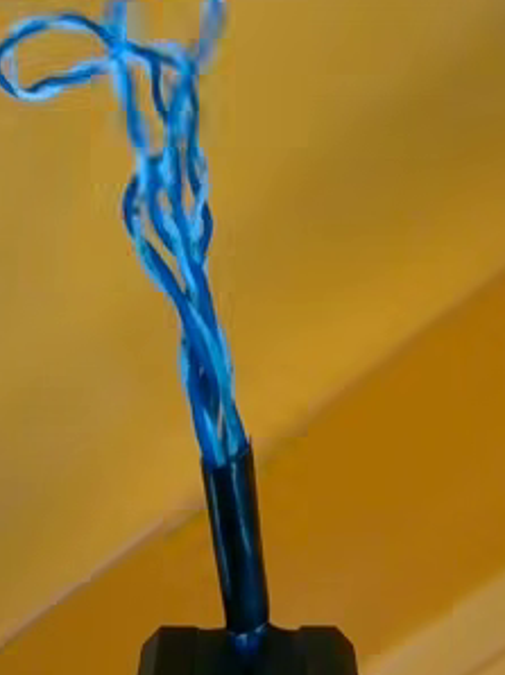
- Determine whether pixel (35, 313) is positioned at a distance of less than 4.2 in from the camera. Return a boolean.
- false
- Please tell me the depth of pixel (406, 311) as seen from the camera.
- 8.0 in
- What's the range from the camera to pixel (146, 91)?
- 6.7 in
- More than 2.9 in between the camera and pixel (73, 152)? Return a boolean.
- true
- Say the depth of pixel (195, 470).
- 8.5 in
- Does pixel (266, 540) fall at a range of less than 5 in from the camera? Return a boolean.
- false
- Report the depth value at pixel (155, 365).
- 7.9 in
